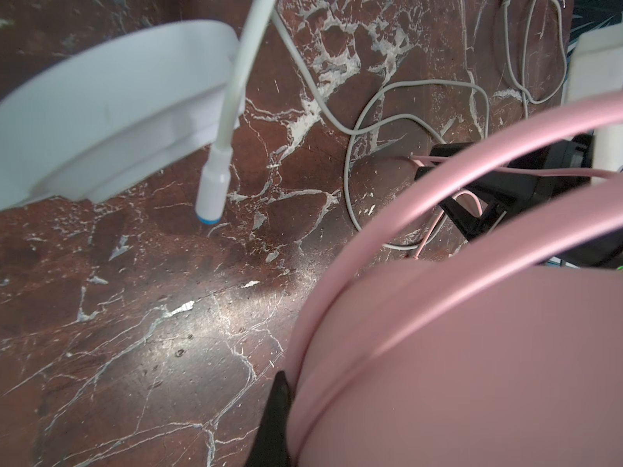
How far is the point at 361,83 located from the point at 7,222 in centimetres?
26.0

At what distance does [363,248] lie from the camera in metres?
0.06

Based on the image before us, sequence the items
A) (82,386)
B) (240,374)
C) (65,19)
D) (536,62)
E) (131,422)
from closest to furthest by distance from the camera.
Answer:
(65,19) → (82,386) → (131,422) → (240,374) → (536,62)

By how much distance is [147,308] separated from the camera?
0.559ft

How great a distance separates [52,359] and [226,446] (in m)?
0.16

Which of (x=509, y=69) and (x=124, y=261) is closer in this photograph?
(x=124, y=261)

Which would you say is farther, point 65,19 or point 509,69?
point 509,69

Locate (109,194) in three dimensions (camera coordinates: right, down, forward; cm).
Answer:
(-7.3, -1.3, 9.0)

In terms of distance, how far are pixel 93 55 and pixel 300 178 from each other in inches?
6.42

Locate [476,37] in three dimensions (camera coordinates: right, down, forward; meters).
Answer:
(0.193, -0.216, 0.322)

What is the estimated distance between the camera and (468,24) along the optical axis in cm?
30.9

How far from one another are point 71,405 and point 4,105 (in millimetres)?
177

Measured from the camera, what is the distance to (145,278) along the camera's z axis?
166 mm

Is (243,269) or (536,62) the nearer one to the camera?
(243,269)

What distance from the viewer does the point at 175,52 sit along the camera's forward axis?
0.07 meters

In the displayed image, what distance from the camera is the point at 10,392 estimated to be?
0.14 metres

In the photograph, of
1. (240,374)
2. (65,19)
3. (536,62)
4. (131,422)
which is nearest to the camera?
(65,19)

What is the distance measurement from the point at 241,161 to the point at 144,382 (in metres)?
0.16

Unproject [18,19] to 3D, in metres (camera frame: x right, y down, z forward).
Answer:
(-0.139, -0.095, 0.115)

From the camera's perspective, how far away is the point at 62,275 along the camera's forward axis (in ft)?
0.46

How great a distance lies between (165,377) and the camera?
186 mm

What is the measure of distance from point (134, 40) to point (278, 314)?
0.670 feet

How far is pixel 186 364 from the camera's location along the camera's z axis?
0.19 meters
